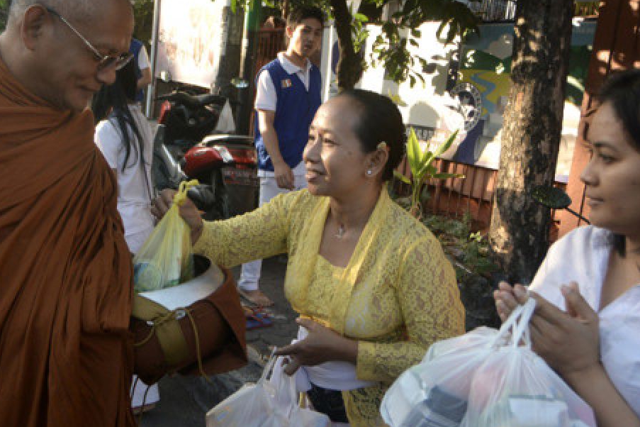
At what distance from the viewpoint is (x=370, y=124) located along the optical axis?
2.17 m

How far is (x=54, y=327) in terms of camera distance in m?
1.60

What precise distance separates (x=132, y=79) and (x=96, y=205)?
68.0 inches

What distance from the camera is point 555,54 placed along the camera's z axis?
495cm

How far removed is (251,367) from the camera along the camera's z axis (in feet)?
13.5

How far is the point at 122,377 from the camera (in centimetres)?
174

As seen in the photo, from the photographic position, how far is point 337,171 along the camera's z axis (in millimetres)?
2154

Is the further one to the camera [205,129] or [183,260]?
[205,129]

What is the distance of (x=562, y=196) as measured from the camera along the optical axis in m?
3.98

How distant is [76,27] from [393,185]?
276 inches

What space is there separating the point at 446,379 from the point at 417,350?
689 mm

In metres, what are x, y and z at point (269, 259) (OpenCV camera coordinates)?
(-0.55, 0.50, 6.98)

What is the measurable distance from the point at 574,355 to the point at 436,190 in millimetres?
7073

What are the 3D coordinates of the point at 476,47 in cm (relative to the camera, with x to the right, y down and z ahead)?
(177, -187, 746)

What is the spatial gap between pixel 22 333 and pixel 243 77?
25.9 ft

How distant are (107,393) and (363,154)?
1093mm

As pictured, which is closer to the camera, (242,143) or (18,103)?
(18,103)

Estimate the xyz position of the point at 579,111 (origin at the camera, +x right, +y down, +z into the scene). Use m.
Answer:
(2.55, -1.01, 6.52)

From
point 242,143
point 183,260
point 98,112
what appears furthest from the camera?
point 242,143

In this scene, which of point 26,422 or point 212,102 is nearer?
point 26,422

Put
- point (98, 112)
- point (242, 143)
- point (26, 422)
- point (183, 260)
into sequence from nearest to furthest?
1. point (26, 422)
2. point (183, 260)
3. point (98, 112)
4. point (242, 143)

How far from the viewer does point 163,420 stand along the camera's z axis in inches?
145

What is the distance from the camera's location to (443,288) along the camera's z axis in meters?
2.00
